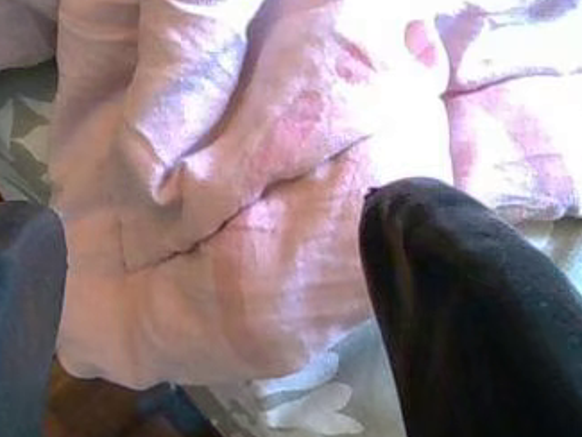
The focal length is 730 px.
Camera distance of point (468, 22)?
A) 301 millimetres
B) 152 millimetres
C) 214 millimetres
C
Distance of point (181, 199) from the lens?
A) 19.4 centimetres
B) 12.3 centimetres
A
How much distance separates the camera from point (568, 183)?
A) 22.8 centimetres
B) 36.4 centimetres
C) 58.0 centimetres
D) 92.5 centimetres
A
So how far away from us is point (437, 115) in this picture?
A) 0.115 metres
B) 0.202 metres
B
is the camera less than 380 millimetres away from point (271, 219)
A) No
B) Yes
B
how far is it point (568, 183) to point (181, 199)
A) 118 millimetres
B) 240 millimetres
A
